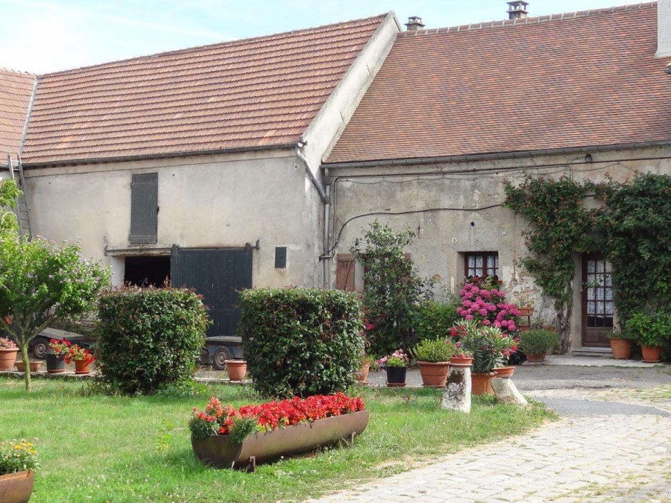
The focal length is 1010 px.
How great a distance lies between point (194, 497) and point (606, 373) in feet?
36.9

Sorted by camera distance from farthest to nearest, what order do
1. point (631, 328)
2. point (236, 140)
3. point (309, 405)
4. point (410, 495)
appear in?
1. point (236, 140)
2. point (631, 328)
3. point (309, 405)
4. point (410, 495)

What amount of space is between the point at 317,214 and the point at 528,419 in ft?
36.6

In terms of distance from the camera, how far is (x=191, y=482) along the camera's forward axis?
315 inches

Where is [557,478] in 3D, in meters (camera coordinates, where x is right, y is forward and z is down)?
(1.90, 8.58, 1.94)

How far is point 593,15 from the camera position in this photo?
2390cm

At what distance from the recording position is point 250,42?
84.8 feet

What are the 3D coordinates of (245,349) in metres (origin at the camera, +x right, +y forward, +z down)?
(-1.18, 13.33, 1.30)

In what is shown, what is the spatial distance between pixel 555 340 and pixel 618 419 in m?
7.52

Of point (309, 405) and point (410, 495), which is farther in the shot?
point (309, 405)

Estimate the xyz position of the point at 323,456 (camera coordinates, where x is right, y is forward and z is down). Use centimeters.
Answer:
(-11, 920, 187)

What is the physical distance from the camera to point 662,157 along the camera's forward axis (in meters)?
19.1

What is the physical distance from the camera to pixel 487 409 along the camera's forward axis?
12.3 meters

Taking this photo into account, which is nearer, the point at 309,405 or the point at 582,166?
the point at 309,405

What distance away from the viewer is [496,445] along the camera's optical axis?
10.2 m

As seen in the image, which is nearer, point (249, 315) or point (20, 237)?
point (249, 315)

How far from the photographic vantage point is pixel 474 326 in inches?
537

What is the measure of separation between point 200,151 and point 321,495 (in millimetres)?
15540

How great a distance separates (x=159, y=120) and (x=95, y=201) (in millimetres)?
2492

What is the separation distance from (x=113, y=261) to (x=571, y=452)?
16.5 m

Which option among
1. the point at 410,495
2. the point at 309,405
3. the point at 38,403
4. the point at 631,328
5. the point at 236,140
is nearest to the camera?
the point at 410,495

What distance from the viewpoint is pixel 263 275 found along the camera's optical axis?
72.6 feet

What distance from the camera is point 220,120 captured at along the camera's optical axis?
2331cm
